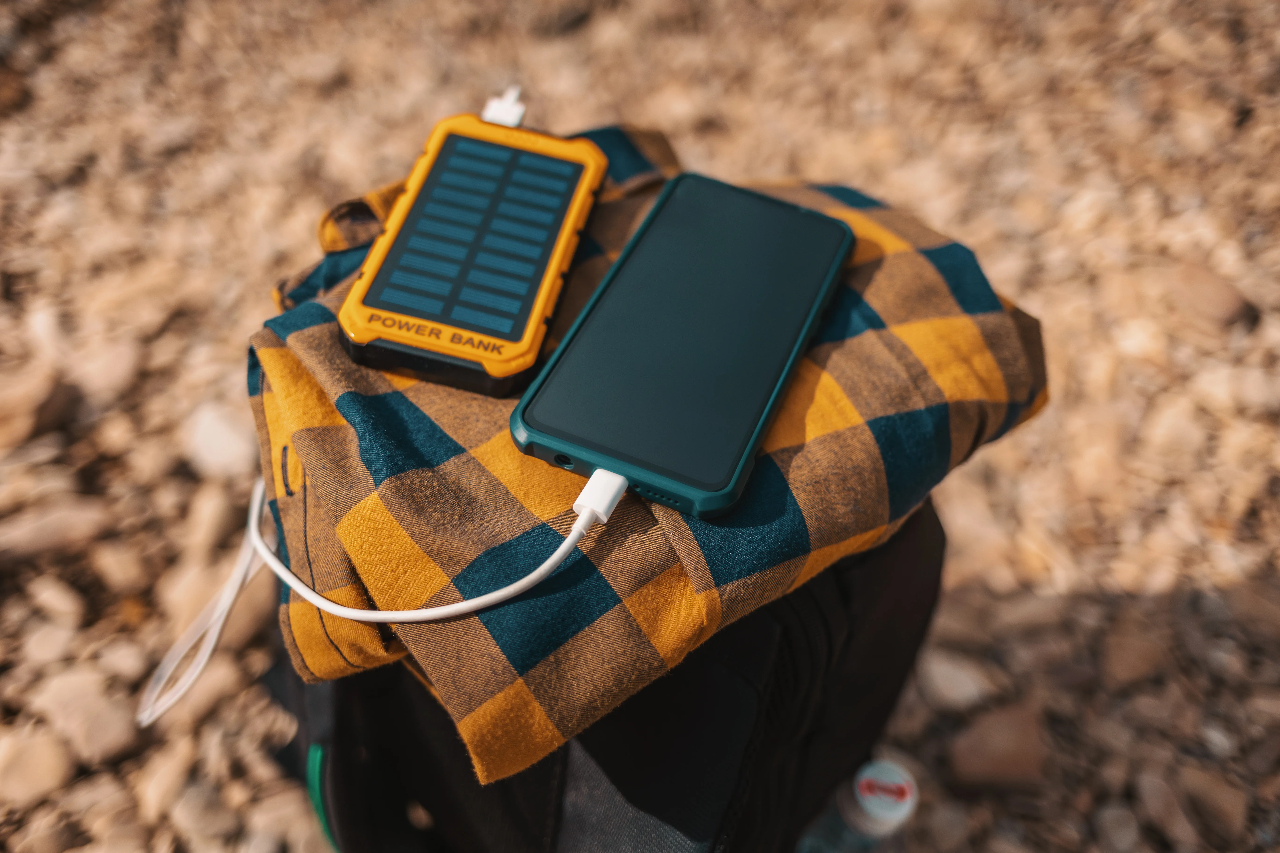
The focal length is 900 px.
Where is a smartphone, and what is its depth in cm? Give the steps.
Position in the image: (688, 345)
Endpoints: (588, 473), (792, 205)
Span in the image = √((792 - 588)² + (473 - 205)²) = 337 px
Real span ≈ 13.8 cm
Depth = focal length × real span / span in the image = 900 × 13.8 / 337 = 36.9 cm
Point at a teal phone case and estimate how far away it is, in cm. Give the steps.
Position in the image: (644, 475)
Endpoints: (583, 475), (846, 226)
Span in the image = √((846 - 583)² + (475 - 226)²) = 362 px
Real span ≈ 13.6 cm
Depth = focal length × real span / span in the image = 900 × 13.6 / 362 = 33.8 cm
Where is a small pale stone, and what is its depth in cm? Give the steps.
Position in the image: (86, 713)
Endpoints: (45, 679), (127, 748)
Span in the image = √((127 - 45)² + (748 - 679)²) = 107 px
Real span ≈ 6.5 cm
Depth = focal length × real span / span in the image = 900 × 6.5 / 107 = 54.7 cm
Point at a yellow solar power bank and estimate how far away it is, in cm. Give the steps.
Position in the image: (474, 256)
Endpoints: (405, 374), (545, 136)
Span in the image = √((545 - 405)² + (374 - 136)²) = 276 px
Real span ≈ 11.8 cm
Depth = focal length × real span / span in the image = 900 × 11.8 / 276 = 38.5 cm
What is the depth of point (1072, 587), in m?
0.648
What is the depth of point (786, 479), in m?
0.353
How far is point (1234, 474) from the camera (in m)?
0.658
